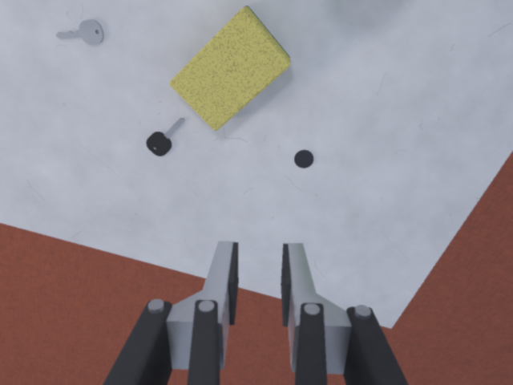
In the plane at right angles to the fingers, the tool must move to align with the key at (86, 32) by 17 centimeters left and 6 centimeters up.
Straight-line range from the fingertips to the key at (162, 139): 31 centimeters.
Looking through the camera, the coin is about 43 centimeters away.
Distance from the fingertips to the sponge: 25 centimeters.
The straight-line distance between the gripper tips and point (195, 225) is 34 centimeters.
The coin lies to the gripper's right.
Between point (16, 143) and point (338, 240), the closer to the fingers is point (338, 240).
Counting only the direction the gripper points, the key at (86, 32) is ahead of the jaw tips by 28 centimeters.
